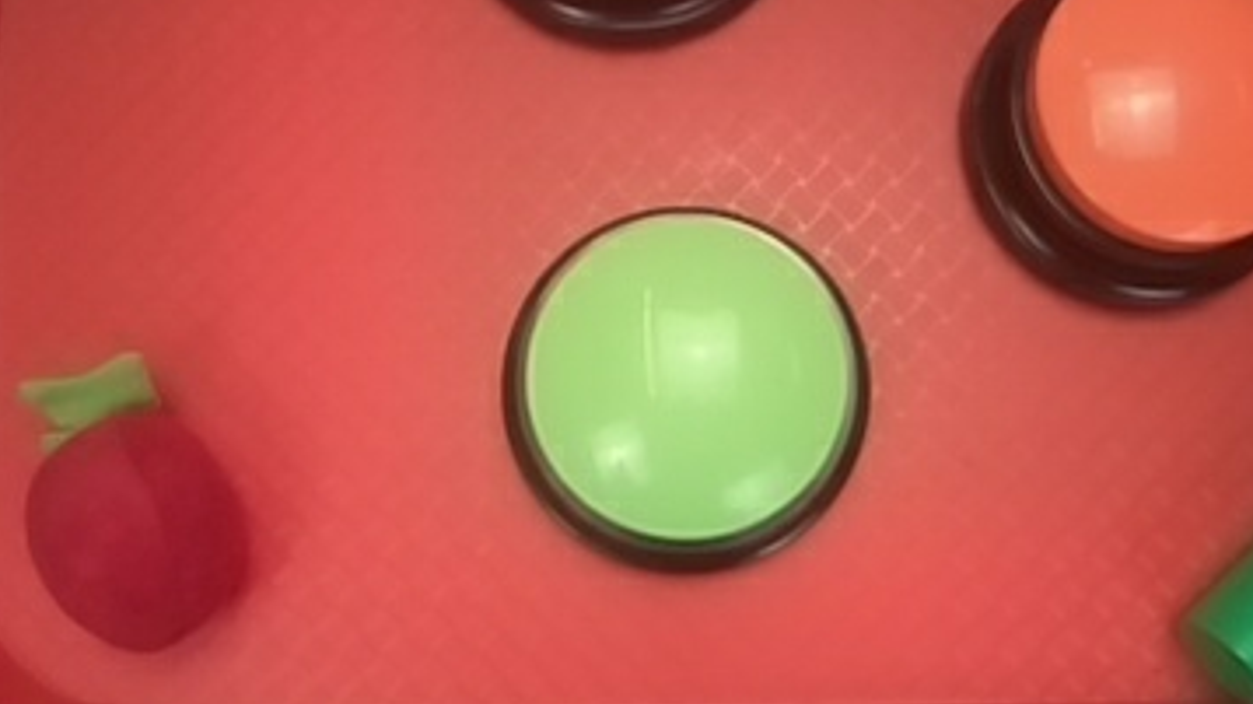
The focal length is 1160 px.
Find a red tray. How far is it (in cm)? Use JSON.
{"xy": [341, 155], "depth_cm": 28.5}
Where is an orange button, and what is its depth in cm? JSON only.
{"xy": [1149, 127], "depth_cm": 25.5}
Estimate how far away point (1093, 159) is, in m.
0.255
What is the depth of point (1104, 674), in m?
0.285
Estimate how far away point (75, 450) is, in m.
0.251
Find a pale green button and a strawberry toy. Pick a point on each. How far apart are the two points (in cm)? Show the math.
Pale green button: at (687, 383), depth ≈ 25.7 cm
Strawberry toy: at (134, 520), depth ≈ 24.6 cm
Difference in the image plane ≈ 12.3 cm
Depth difference = 25.7 − 24.6 = 1.1 cm
Straight-line distance = √(difference in the image plane² + depth difference²) = √(12.3² + 1.1²) = 12.3 cm
